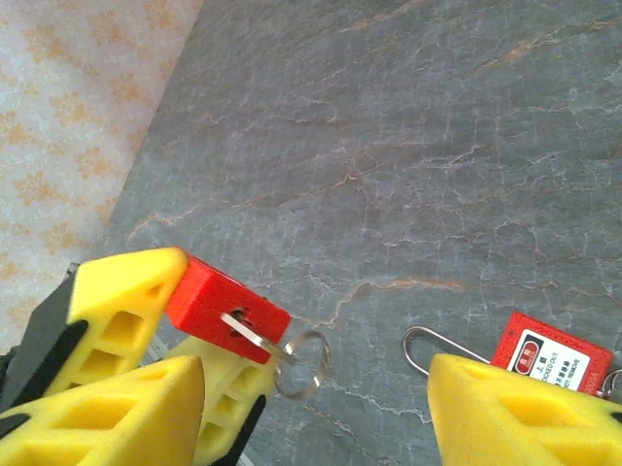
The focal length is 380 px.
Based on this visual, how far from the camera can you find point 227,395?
147mm

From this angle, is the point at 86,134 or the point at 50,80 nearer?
the point at 50,80

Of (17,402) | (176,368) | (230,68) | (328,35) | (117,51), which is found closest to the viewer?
(176,368)

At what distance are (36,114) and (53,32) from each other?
4.90 inches

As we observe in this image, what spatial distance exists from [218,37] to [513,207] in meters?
0.494

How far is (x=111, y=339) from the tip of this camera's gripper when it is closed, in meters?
0.068

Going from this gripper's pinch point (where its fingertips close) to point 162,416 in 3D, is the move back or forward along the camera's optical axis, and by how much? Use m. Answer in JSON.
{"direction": "back", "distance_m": 0.023}

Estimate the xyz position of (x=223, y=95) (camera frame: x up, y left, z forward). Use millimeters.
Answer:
(177, 121, 499)

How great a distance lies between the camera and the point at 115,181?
2.245 feet

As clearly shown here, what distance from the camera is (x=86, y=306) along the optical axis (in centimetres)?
11.2

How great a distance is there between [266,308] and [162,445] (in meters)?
0.063

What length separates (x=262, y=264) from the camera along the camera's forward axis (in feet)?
1.191

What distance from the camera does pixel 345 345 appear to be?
284 mm

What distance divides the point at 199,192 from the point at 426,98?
292 mm

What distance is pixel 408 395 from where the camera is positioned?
0.801ft

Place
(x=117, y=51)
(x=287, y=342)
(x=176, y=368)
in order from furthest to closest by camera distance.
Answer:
1. (x=117, y=51)
2. (x=287, y=342)
3. (x=176, y=368)

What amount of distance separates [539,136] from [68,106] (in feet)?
2.183

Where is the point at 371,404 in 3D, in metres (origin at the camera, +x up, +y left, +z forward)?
(-0.119, -0.039, 0.258)

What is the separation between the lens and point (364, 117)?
0.332 metres

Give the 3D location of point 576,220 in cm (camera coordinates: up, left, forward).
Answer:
(0.5, -14.8, 21.2)

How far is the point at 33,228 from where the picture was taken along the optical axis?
24.40 inches

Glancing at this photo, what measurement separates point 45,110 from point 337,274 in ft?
1.853

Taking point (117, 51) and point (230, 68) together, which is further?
point (117, 51)

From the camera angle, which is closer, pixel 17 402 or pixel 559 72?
pixel 17 402

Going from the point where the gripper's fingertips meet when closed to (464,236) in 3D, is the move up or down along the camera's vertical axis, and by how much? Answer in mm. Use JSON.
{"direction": "up", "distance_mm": 31}

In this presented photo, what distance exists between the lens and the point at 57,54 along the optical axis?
57.6cm

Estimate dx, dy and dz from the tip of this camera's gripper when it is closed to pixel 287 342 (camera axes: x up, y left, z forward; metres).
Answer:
(-0.059, 0.024, 0.224)
